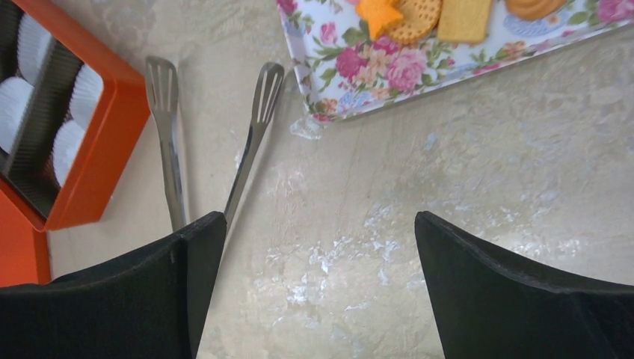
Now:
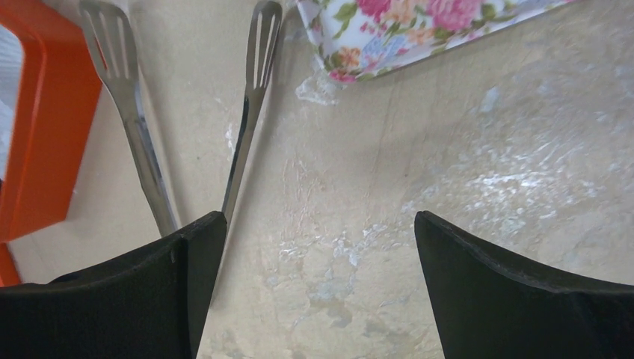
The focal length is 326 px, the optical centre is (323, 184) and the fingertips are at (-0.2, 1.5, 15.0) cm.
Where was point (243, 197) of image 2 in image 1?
[242, 209]
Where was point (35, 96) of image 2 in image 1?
[101, 122]
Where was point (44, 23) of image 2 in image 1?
[119, 71]
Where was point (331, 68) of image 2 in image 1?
[314, 112]
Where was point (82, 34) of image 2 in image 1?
[143, 80]
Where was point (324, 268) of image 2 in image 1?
[301, 273]
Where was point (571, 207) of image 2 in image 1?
[495, 229]
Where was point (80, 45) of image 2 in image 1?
[141, 87]
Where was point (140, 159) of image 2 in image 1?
[167, 173]
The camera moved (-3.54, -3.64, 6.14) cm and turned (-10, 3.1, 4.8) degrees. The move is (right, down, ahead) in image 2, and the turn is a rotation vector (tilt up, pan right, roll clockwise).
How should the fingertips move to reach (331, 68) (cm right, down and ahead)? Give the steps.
Match in image 1: (314, 112)
Lens distortion: small
With the camera's turn undone = (314, 112) rotated by (10, -3.1, -4.8) degrees = (286, 51)
Shift in x = 286 - 331 = -45 px
Pixels from centre = 286 - 323 = -37 px
Depth = (focal length · move right - pixels from centre · move ahead) / shift = (326 · (-3.54) - (-37) · 6.14) / (-45) = (-1154.04 - (-227.18)) / (-45) = -926.86 / (-45) = 20.6 cm
Right of the camera = (x - centre x) · depth / focal length = (331 - 323) · 20.6 / 326 = 0.5 cm
Down from the camera = (y - centre y) · depth / focal length = (68 - 184) · 20.6 / 326 = -7.3 cm
From the fingertips = (right, down, depth) - fingertips = (0.5, -7.3, 20.6) - (-0.2, 1.5, 15.0) = (0.7, -8.8, 5.6) cm
Between the fingers? no
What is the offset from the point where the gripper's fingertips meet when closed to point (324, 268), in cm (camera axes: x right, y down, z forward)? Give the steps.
Match in image 1: (301, 273)
Lens distortion: small
With the camera's turn undone = (301, 273) rotated by (10, -3.1, -4.8) degrees = (289, 217)
Shift in y = 217 - 268 = -51 px
Pixels from centre = 217 - 184 = 33 px
Depth = (focal length · move down - pixels from centre · move ahead) / shift = (326 · (-3.64) - 33 · 6.14) / (-51) = (-1186.64 - 202.62) / (-51) = -1389.26 / (-51) = 27.2 cm
Right of the camera = (x - centre x) · depth / focal length = (324 - 323) · 27.2 / 326 = 0.1 cm
Down from the camera = (y - centre y) · depth / focal length = (268 - 184) · 27.2 / 326 = 7.0 cm
From the fingertips = (right, down, depth) - fingertips = (0.1, 7.0, 27.2) - (-0.2, 1.5, 15.0) = (0.3, 5.5, 12.2) cm
Between the fingers? no
